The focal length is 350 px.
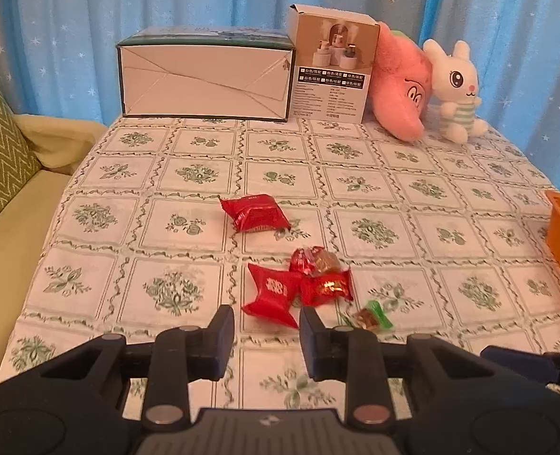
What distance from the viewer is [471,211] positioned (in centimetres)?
43.5

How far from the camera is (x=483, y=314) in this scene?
30.8 cm

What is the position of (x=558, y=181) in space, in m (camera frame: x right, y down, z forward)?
(0.853, -0.140, 0.832)

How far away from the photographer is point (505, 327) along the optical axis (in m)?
0.296

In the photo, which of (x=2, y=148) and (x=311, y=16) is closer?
(x=311, y=16)

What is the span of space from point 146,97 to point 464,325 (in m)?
0.537

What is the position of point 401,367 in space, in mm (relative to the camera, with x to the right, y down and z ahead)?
(35, 40, 92)

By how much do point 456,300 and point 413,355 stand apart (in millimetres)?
275

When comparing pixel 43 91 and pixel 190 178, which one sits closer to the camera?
pixel 190 178

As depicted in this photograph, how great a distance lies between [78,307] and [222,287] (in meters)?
0.130

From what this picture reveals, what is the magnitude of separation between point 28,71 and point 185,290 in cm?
117.3

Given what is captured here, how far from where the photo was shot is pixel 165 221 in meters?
0.359

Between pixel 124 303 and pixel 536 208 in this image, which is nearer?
pixel 124 303

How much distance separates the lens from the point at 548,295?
331 millimetres

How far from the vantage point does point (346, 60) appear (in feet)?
1.723

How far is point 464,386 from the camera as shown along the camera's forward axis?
6.5 cm

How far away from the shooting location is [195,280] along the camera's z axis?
1.009 feet
